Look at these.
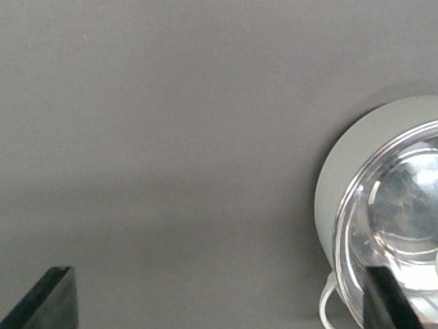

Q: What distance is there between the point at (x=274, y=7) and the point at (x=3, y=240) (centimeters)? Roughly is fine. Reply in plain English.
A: Looks like 43 cm.
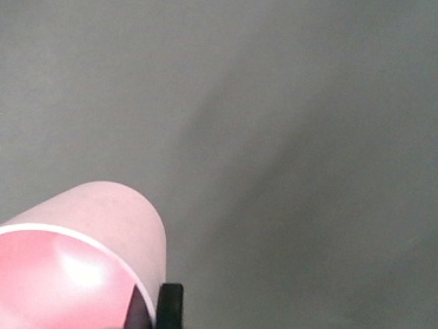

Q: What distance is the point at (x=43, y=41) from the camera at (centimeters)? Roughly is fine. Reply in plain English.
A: About 51 cm.
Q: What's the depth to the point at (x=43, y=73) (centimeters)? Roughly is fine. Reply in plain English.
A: Roughly 52 cm.
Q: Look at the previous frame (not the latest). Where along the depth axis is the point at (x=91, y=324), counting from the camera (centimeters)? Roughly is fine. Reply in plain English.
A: Looks like 65 cm.
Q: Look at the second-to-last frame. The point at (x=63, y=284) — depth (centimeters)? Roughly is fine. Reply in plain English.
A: 15 cm from the camera.
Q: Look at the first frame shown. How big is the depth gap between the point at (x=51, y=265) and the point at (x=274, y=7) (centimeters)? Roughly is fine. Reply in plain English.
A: It's 9 cm deeper.
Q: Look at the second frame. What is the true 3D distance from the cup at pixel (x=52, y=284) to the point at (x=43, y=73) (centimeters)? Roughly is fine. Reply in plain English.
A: roughly 39 cm
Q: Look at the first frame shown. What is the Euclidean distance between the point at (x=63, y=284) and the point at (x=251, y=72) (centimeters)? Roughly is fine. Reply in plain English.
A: Around 44 cm, point to point.
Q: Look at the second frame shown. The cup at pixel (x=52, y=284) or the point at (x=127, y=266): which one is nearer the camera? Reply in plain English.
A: The point at (x=127, y=266) is nearer the lens.
